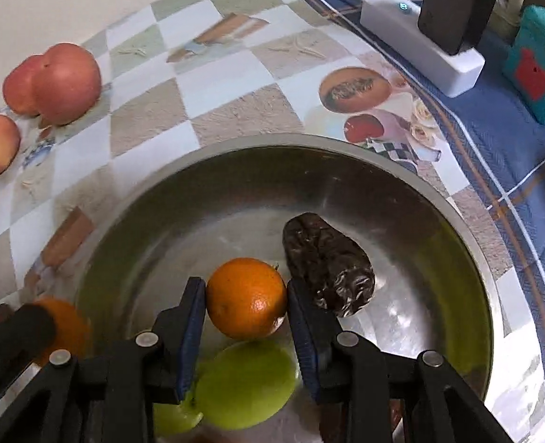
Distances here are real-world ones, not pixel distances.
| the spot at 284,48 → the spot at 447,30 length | 13.0 centimeters |
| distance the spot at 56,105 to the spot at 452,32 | 32.3 centimeters |
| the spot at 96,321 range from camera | 13.9 centimeters |
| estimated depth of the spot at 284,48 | 20.1 centimeters |
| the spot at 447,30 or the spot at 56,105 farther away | the spot at 56,105 |
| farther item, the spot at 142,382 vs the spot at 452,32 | the spot at 452,32 |
